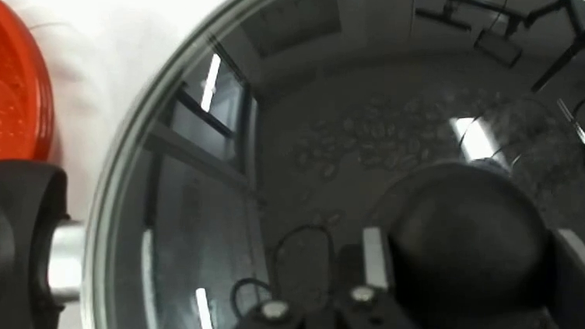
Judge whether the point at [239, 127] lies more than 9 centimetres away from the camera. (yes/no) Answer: yes
